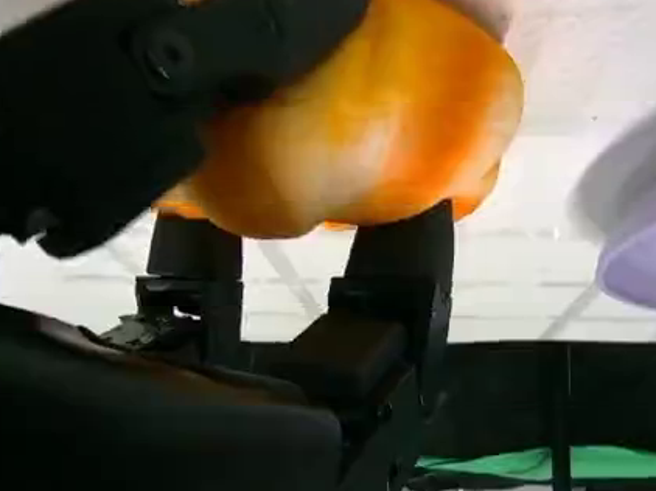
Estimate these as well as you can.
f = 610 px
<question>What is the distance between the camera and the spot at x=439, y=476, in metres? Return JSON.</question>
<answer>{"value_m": 0.914}</answer>
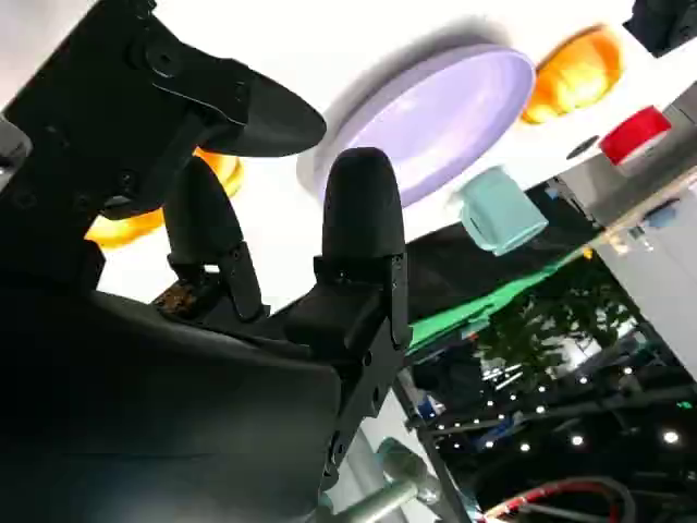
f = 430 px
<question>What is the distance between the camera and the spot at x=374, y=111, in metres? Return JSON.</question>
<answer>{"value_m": 0.259}</answer>
